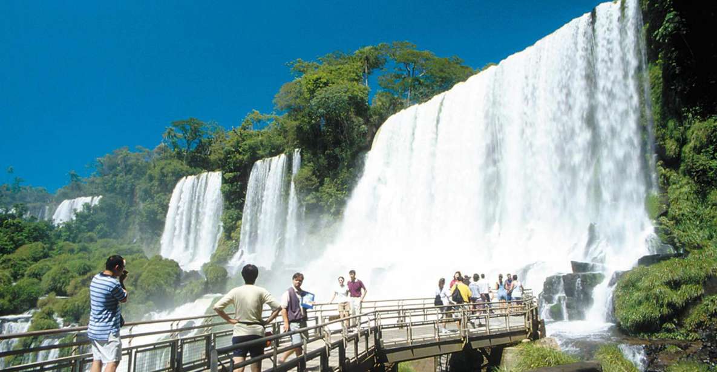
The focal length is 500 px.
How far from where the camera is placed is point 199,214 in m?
49.7

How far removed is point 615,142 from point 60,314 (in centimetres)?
2998

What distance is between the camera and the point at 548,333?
516 inches

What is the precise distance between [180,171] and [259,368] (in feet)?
209

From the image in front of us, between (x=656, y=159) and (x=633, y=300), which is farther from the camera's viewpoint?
(x=656, y=159)

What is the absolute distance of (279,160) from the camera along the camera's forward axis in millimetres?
40812

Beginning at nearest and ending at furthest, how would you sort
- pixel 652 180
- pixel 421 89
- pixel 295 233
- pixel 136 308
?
pixel 652 180, pixel 136 308, pixel 295 233, pixel 421 89

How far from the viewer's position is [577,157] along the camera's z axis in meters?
20.9

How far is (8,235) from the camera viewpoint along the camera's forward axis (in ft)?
146

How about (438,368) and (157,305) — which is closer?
(438,368)

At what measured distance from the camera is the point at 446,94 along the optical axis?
2930cm

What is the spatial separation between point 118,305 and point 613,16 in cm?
2134

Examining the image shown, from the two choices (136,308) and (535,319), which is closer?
(535,319)

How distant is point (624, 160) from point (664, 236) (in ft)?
12.8

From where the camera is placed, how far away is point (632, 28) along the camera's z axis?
63.5 feet

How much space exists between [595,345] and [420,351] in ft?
14.2

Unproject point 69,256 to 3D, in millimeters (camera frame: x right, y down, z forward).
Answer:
(-25111, 6186, 43500)

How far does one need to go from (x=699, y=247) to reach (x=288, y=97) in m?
34.2

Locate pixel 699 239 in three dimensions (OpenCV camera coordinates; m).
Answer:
(10.26, 1.61, 15.05)

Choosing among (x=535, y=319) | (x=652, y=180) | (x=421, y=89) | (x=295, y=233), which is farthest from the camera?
(x=421, y=89)

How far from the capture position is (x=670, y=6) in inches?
657

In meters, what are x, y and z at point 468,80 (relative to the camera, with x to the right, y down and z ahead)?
(6.24, -5.99, 28.34)

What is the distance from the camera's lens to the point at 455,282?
12.1 meters
